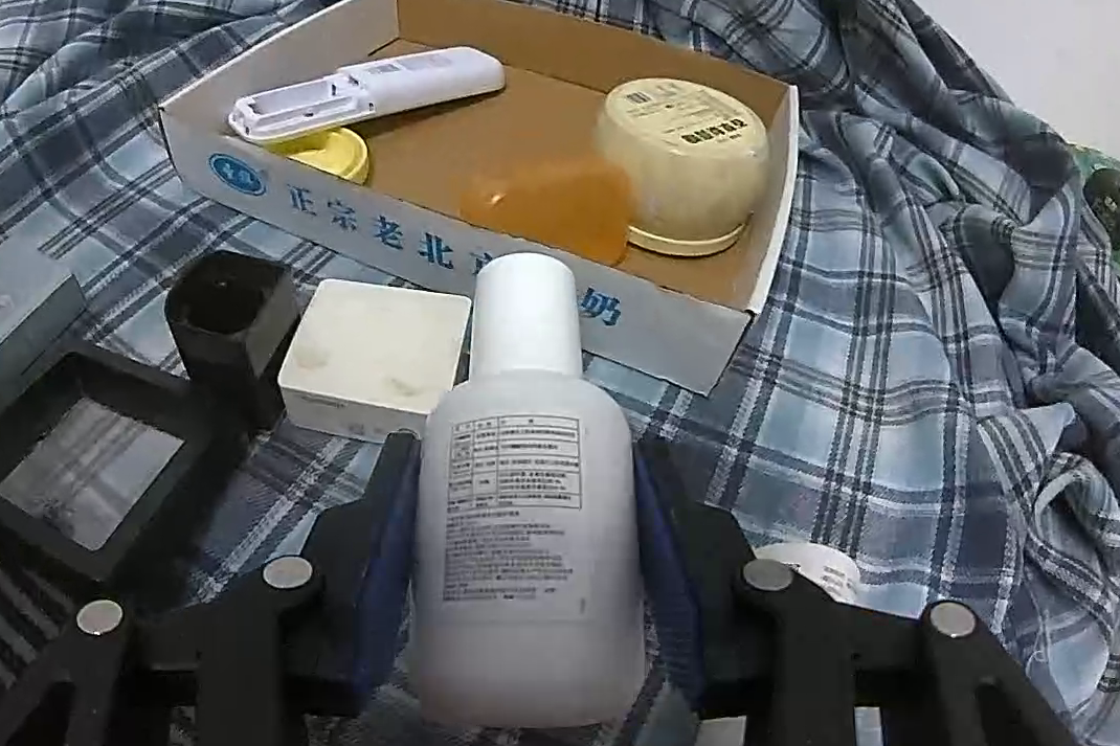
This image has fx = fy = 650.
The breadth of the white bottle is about 3.4 centimetres.
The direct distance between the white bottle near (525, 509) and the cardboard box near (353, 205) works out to 14.5 centimetres.
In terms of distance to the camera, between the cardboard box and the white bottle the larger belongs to the cardboard box.
